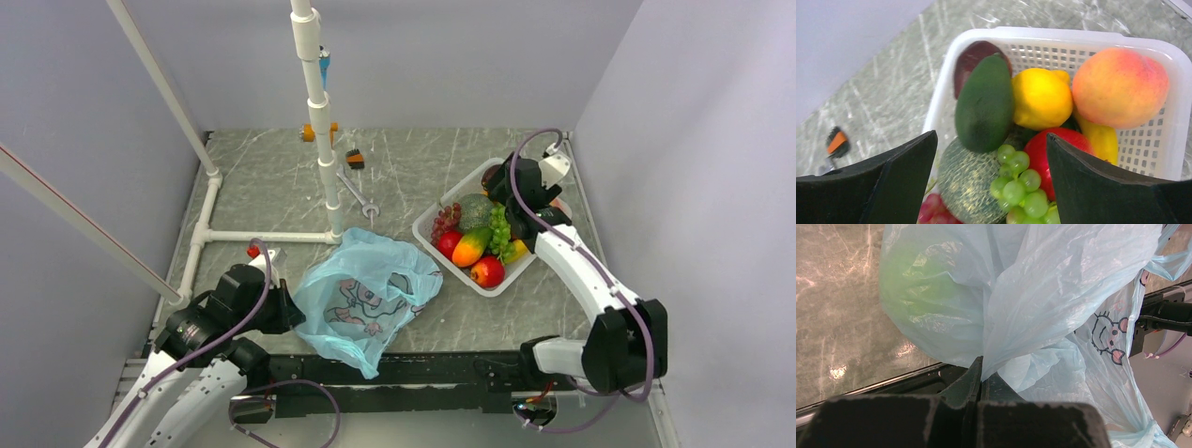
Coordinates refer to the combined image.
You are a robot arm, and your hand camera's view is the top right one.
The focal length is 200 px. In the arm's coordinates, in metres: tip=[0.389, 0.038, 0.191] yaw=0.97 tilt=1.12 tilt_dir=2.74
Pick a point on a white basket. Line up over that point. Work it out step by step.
White basket: at (1057, 33)
Where the gripper would land: (1026, 143)
Offset right in the picture ≈ 0.046 m
Offset up in the picture ≈ 0.119 m
Picture right, in the arm's axes = (cos(yaw), sin(yaw)) = (cos(0.97), sin(0.97)) = (0.565, 0.825)
Picture up, in the arm's axes = (-sin(yaw), cos(yaw)) = (-0.825, 0.565)
Move = offset right · picture right + offset up · picture up = 0.046 · (0.565, 0.825) + 0.119 · (-0.825, 0.565) = (-0.072, 0.105) m
Target = tip + move = (0.389, 0.038) + (-0.072, 0.105) = (0.317, 0.143) m
Length of the move = √((-0.072)² + 0.105²) = 0.127 m
Lined up before moving (within 0.02 m)? 0.127 ≥ 0.02, so no
